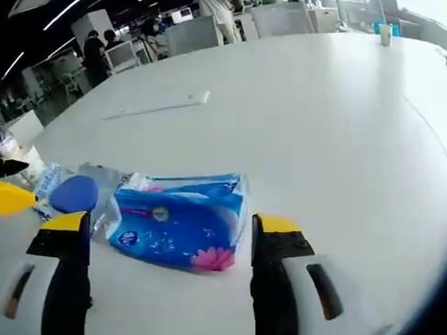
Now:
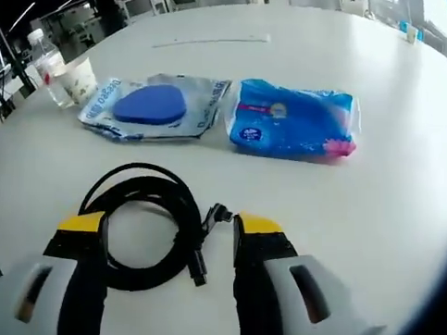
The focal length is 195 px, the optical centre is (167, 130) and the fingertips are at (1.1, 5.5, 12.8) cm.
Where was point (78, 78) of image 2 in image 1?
[29, 163]
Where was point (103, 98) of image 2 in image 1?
[45, 184]
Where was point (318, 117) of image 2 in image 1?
[204, 221]
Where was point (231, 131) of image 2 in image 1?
[113, 234]
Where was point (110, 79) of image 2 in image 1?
[53, 165]
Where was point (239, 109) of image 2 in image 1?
[123, 212]
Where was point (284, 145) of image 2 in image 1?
[155, 252]
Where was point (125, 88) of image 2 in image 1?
[63, 175]
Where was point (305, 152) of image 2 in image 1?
[178, 262]
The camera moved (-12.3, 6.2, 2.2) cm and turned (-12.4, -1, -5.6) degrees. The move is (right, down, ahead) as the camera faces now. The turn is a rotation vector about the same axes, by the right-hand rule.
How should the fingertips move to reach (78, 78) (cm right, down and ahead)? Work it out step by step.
Match in image 1: (29, 163)
Lens distortion: too large to triangulate
Depth by eye ≈ 28.6 cm
Right of the camera ≈ -14.5 cm
Down from the camera ≈ -8.5 cm
From the fingertips = (right, down, depth) - fingertips = (-14.5, -8.5, 28.6) - (1.1, 5.5, 12.8) = (-15.6, -14.0, 15.8) cm
Between the fingers? no
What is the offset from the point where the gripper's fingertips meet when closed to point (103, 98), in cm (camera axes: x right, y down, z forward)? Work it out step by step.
Match in image 1: (45, 184)
Lens distortion: too large to triangulate
Depth by eye ≈ 29.3 cm
Right of the camera ≈ -10.1 cm
Down from the camera ≈ -5.0 cm
From the fingertips = (right, down, depth) - fingertips = (-10.1, -5.0, 29.3) - (1.1, 5.5, 12.8) = (-11.2, -10.5, 16.5) cm
Between the fingers? no
